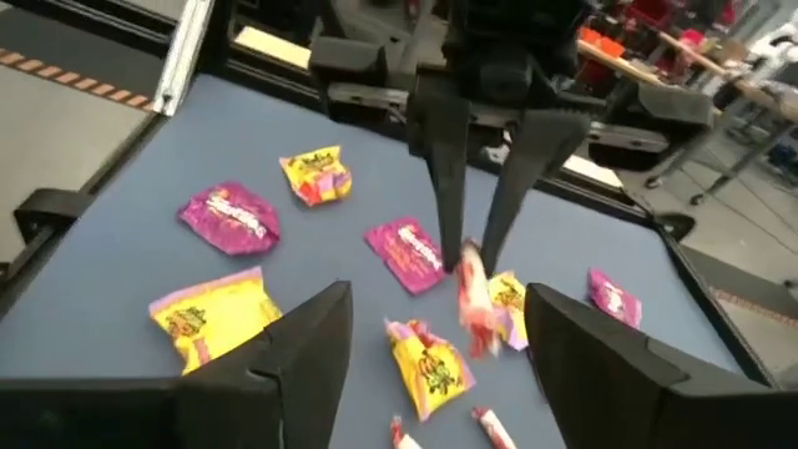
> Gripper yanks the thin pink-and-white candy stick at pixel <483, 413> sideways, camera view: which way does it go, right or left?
Left.
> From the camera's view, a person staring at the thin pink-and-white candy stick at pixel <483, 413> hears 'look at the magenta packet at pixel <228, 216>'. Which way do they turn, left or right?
Left.
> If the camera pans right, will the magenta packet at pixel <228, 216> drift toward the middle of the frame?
No.
